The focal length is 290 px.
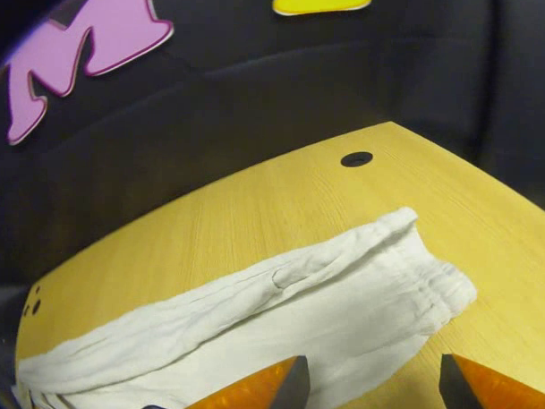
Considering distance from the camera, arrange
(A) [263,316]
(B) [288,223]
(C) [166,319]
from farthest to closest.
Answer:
(B) [288,223], (C) [166,319], (A) [263,316]

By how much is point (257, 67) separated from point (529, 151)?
21.11 inches

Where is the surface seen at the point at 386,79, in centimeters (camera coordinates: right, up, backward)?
(20.6, 29.8, -50.6)

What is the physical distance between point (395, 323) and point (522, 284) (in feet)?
0.377

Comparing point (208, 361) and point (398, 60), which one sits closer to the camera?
point (208, 361)

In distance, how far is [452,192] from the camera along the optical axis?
11.30 inches

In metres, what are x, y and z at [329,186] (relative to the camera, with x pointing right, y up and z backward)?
(0.079, 0.029, -0.399)

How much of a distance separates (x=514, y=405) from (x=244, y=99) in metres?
0.557

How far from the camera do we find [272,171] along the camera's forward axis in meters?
0.521

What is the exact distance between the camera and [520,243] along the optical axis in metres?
0.188

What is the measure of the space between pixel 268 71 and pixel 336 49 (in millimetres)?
128

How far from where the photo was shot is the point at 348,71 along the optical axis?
0.488 m

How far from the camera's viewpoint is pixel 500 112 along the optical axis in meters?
0.406

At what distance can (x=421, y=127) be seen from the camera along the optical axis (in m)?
0.547

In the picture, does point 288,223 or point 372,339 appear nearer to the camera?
point 372,339

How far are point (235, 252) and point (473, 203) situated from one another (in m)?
0.288

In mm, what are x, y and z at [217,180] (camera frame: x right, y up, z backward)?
(-117, 58, -594)

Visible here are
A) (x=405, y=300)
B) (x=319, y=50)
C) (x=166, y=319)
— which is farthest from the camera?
(x=319, y=50)

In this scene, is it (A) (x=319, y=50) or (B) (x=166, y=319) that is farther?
(A) (x=319, y=50)

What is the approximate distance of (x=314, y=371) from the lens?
0.177 metres

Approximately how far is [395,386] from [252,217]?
30.4 centimetres

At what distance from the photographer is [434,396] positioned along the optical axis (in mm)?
122

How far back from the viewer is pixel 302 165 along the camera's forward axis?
497 mm
